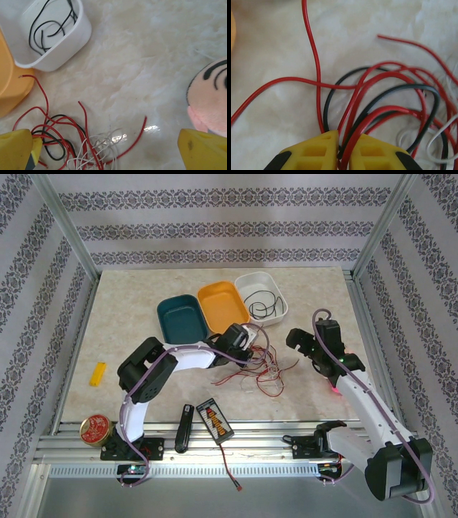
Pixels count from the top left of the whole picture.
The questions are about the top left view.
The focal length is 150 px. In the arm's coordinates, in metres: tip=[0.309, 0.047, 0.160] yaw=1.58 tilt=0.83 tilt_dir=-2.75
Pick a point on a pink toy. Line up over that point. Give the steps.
Pink toy: pixel (211, 97)
Going straight down, the gripper lands at: (142, 130)
Gap right in the picture ≈ 0.078 m
Gap up in the picture ≈ 0.031 m
Picture right, in the arm's axes = (cos(yaw), sin(yaw)) = (cos(1.58), sin(1.58)) = (-0.009, 1.000)
Picture up, in the arm's axes = (-sin(yaw), cos(yaw)) = (-1.000, -0.009)
Move = gap right × picture right + gap up × picture up = 0.078 × (-0.009, 1.000) + 0.031 × (-1.000, -0.009) = (-0.032, 0.078) m
Goal = tip + move = (0.309, 0.047) + (-0.032, 0.078) = (0.277, 0.125) m
Length of the move = √((-0.032)² + 0.078²) = 0.084 m
Lined up before the move (within 0.02 m)? 0.084 ≥ 0.02, so no
